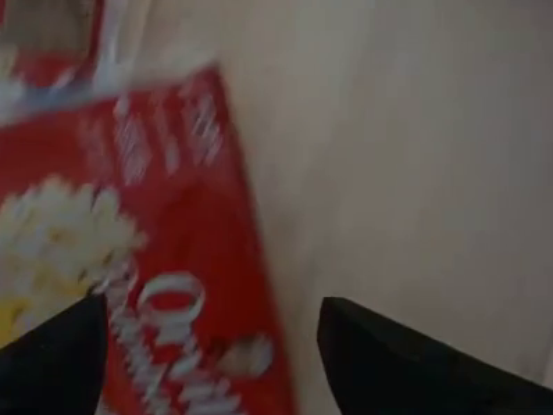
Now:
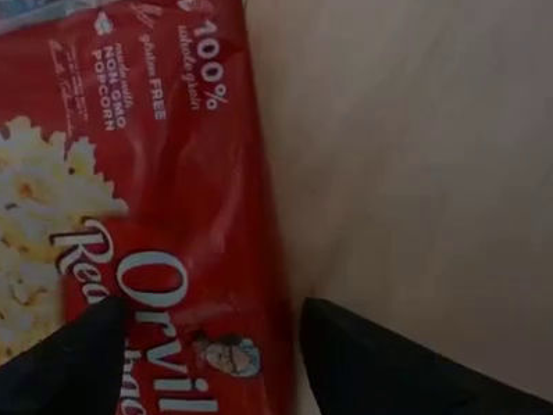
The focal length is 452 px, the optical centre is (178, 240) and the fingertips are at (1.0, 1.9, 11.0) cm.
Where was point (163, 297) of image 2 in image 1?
[183, 313]
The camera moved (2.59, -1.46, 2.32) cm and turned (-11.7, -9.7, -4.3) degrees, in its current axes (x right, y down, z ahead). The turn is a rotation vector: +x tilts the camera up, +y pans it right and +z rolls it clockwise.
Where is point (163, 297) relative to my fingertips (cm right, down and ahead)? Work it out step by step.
In image 1: (183, 313)
Lens distortion: small
Corrected for the turn = (183, 313) rotated by (11.7, 9.7, 4.3) degrees = (258, 223)
Parallax in x = 258 - 163 = 95 px
Pixels from centre = 258 - 178 = 80 px
Depth = (focal length × move right - pixels from centre × move ahead) / parallax = (452 × 2.59 - 80 × 2.32) / 95 = (1170.68 - 185.6) / 95 = 985.08 / 95 = 10.4 cm
Right of the camera = (x - centre x) × depth / focal length = (163 - 178) × 10.4 / 452 = -0.3 cm
Down from the camera = (y - centre y) × depth / focal length = (297 - 240) × 10.4 / 452 = 1.3 cm
Offset = (right, down, depth) - fingertips = (-0.3, 1.3, 10.4) - (1.0, 1.9, 11.0) = (-1.3, -0.6, -0.6) cm
Would closing now pinch that exact spot? yes
